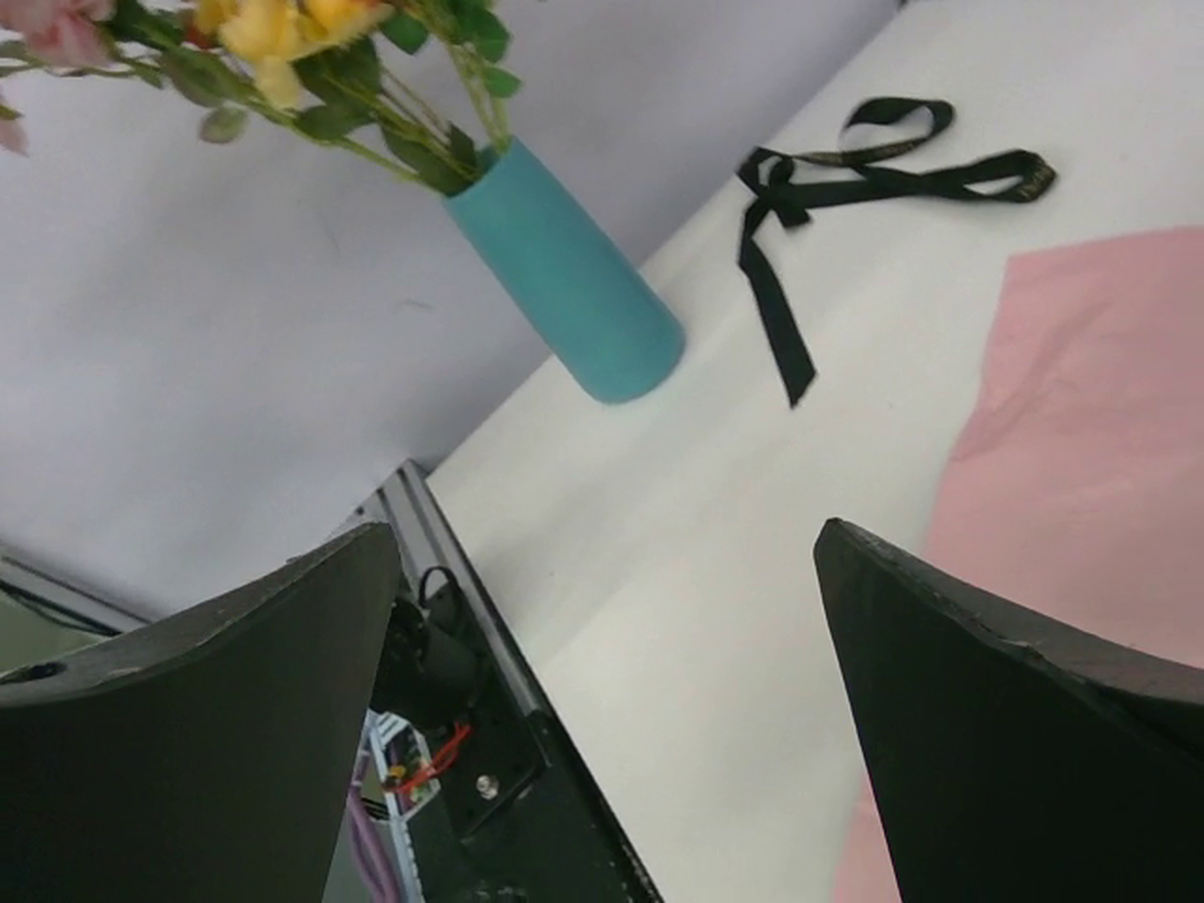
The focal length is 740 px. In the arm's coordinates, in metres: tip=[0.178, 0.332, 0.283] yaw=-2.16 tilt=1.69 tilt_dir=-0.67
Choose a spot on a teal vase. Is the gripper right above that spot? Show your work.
Teal vase: pixel (595, 311)
Where the gripper would land: (965, 889)
Error right in the picture ≈ -0.111 m
Error up in the picture ≈ 0.384 m
Picture right, in the arm's axes = (cos(yaw), sin(yaw)) = (cos(-2.16), sin(-2.16)) = (-0.556, -0.831)
Picture up, in the arm's axes = (-sin(yaw), cos(yaw)) = (0.831, -0.556)
Move = error right × picture right + error up × picture up = -0.111 × (-0.556, -0.831) + 0.384 × (0.831, -0.556) = (0.381, -0.121) m
Goal = tip + move = (0.178, 0.332) + (0.381, -0.121) = (0.559, 0.211) m
Length of the move = √(0.381² + (-0.121)²) = 0.400 m
Lined up (within 0.02 m)? 0.400 ≥ 0.02, so no
